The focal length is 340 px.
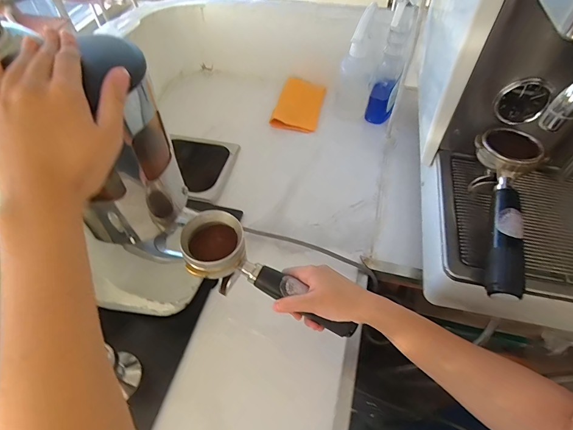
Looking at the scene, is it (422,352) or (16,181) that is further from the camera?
(422,352)

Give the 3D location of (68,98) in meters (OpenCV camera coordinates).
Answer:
(-0.147, -0.079, 0.231)

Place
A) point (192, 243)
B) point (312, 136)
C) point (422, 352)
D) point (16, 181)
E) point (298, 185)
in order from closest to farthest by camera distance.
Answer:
point (16, 181) → point (422, 352) → point (192, 243) → point (298, 185) → point (312, 136)

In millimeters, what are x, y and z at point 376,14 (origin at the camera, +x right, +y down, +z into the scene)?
(165, -367, 625)

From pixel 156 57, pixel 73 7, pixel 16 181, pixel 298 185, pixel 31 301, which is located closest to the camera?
pixel 31 301

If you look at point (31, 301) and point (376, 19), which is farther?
point (376, 19)

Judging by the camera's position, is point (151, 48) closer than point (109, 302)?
No

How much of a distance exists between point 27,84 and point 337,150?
20.71 inches

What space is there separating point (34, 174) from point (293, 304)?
26.1 centimetres

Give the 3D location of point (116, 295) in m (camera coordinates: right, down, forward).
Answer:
(-0.220, 0.104, 0.441)

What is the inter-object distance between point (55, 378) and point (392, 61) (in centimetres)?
65.6

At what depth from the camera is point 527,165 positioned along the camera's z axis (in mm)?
390

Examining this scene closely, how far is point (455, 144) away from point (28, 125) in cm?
48.2

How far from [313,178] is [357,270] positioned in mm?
201

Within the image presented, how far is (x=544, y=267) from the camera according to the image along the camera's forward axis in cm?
38.4

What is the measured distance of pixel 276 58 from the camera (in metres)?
0.770

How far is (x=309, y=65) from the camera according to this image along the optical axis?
0.760m

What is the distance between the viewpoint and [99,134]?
0.768 feet

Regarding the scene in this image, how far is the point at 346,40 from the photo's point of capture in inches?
27.37

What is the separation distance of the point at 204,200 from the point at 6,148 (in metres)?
0.375

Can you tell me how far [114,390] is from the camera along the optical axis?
197mm

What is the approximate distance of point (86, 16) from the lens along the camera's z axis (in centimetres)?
196.4

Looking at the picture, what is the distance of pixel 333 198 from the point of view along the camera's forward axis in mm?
599
